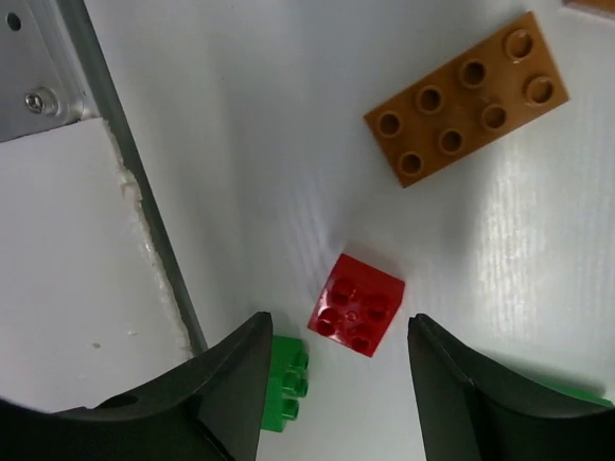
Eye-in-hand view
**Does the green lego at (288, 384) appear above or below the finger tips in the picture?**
The green lego at (288, 384) appears below the finger tips in the picture.

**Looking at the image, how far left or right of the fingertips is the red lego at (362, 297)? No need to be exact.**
Best guess: 1 centimetre right.

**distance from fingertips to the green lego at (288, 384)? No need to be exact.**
I estimate 6 centimetres.

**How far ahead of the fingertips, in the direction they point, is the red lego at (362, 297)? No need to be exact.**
2 centimetres.

